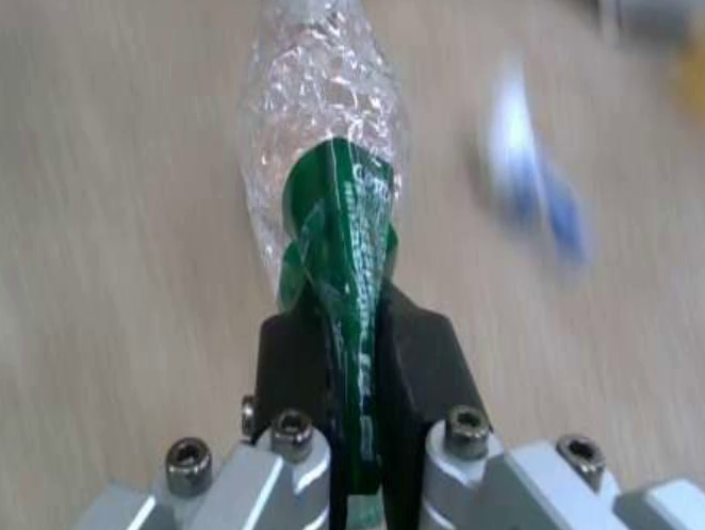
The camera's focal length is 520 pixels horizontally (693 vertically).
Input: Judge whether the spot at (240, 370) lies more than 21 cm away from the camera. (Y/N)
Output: Y
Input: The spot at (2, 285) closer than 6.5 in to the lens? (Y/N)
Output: N
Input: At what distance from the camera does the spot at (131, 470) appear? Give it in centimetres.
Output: 31.4 cm, roughly.
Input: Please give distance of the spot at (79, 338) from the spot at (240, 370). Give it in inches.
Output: About 4.9 in apart.
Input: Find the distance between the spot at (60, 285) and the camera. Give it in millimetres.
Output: 389 mm or so.
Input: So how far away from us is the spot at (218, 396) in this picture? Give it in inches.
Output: It's roughly 14.7 in from the lens.
